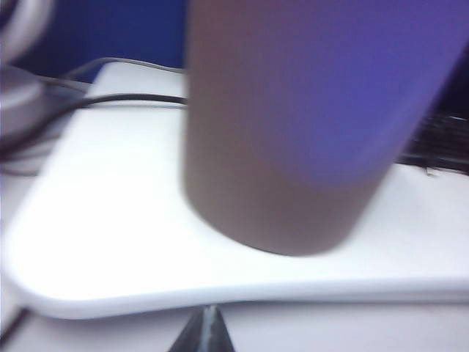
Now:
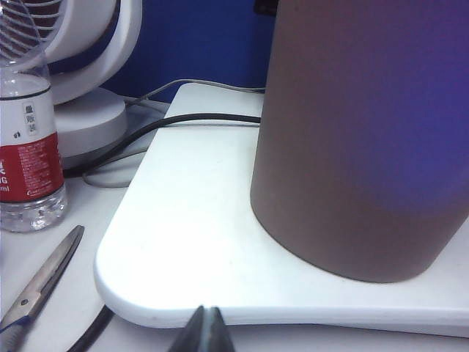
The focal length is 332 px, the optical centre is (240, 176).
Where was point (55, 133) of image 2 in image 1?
out of view
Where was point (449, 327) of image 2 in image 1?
[367, 291]
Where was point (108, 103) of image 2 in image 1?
[21, 83]
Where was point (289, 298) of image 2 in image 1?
[220, 277]
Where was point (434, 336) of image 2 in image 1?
[355, 301]
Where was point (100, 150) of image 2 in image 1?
[11, 135]
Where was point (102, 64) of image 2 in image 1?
[10, 38]
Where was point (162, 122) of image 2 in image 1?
[81, 103]
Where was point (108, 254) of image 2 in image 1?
[21, 249]
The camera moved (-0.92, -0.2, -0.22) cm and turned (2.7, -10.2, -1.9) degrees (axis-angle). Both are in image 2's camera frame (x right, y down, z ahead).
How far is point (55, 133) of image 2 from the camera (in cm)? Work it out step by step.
In image 1: out of view, so can't triangulate
Depth ≈ 29.6 cm
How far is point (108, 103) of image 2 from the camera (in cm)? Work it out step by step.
In image 1: (21, 83)
Lens distortion: small
Corrected for the turn = (21, 83) rotated by (-2.7, 10.2, 1.9) degrees = (102, 102)
Parallax in x = 102 − 108 = -6 px, too small to triangulate
Depth ≈ 42.7 cm
